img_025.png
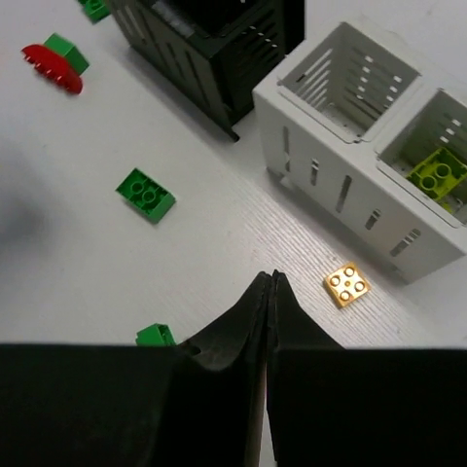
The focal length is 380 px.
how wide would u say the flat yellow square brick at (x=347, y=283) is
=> 3.3 centimeters.
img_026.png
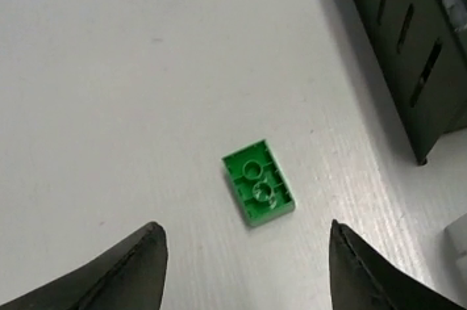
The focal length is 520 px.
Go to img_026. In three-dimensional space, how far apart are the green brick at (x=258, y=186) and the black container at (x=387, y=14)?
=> 13.5 centimeters.
